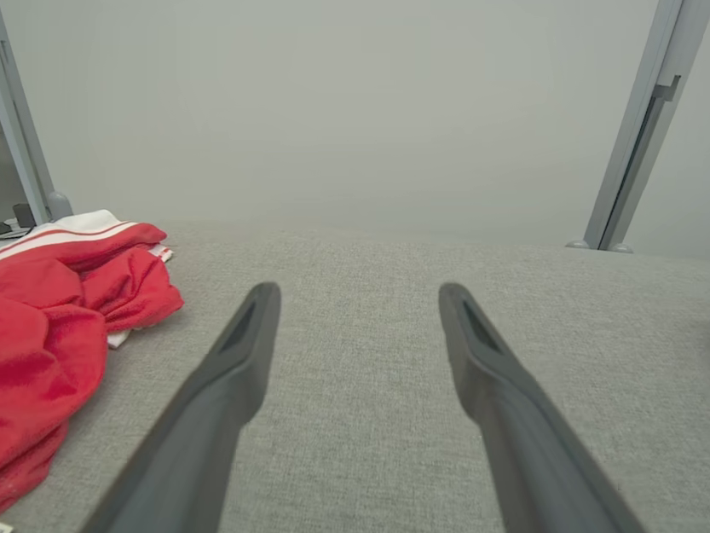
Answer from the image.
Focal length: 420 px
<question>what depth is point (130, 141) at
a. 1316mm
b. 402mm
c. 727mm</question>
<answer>c.</answer>
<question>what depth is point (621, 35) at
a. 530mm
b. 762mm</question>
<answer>a.</answer>
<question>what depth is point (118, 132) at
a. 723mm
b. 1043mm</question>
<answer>a.</answer>
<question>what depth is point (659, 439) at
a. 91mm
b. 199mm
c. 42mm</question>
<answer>b.</answer>
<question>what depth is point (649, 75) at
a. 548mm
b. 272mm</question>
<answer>a.</answer>
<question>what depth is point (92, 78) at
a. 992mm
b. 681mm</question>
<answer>b.</answer>
